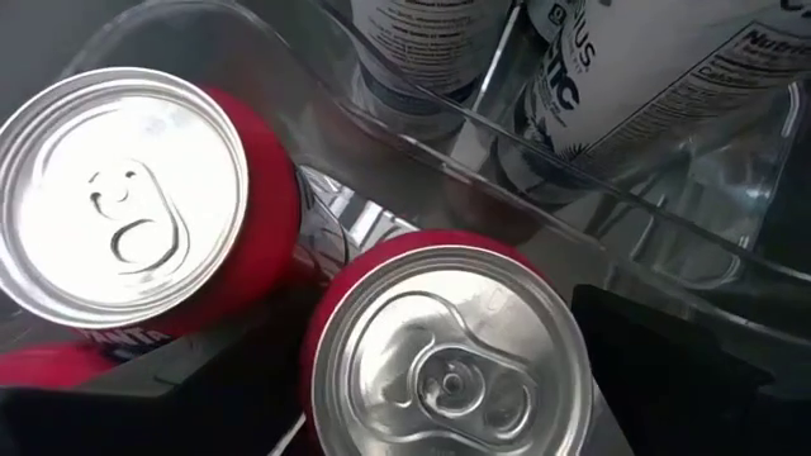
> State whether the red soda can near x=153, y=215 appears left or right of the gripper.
left
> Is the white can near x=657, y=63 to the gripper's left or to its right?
Right, that's it.
